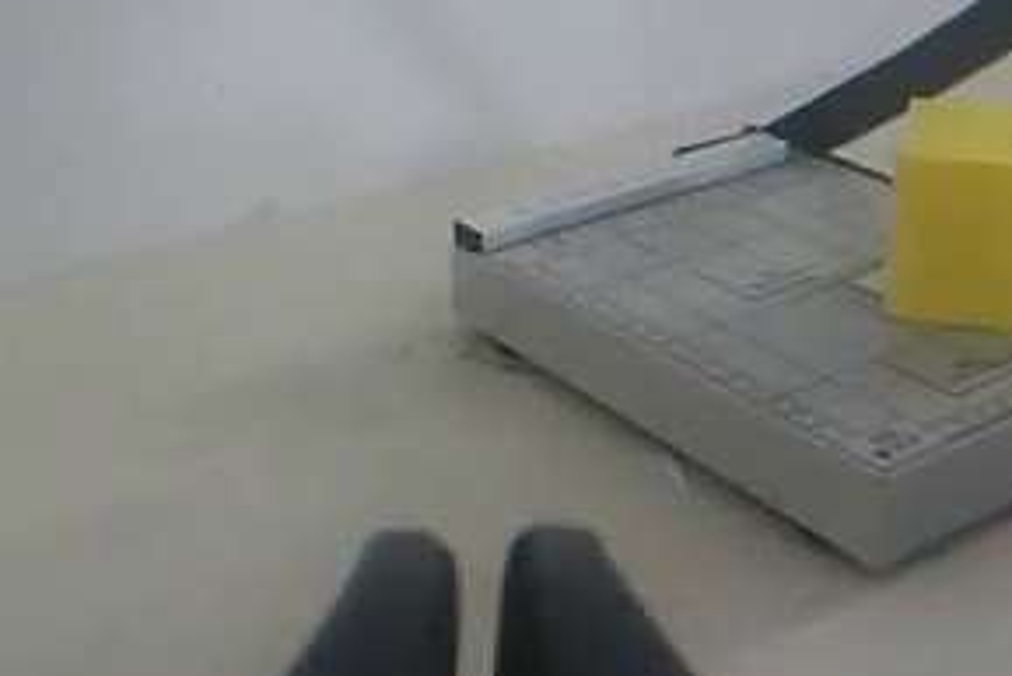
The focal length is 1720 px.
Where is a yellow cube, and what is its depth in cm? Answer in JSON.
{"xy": [989, 176], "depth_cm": 55.5}
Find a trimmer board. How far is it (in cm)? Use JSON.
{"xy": [688, 292], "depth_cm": 61.3}
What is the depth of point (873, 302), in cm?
59.8
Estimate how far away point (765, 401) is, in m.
0.536
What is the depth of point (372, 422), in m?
0.613
